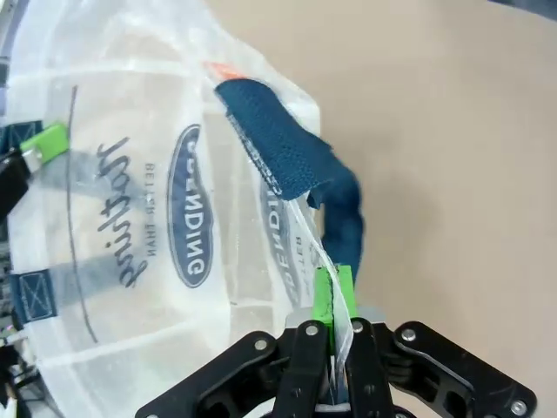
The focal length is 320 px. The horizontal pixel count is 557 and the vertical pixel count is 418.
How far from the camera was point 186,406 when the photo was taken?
71mm

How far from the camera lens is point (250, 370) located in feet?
0.288

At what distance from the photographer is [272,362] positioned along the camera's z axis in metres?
0.093

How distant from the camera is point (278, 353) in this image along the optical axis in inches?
3.78

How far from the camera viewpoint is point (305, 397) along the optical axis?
72 millimetres

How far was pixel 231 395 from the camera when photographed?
85 mm

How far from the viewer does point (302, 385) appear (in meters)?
0.076

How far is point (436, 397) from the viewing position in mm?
80
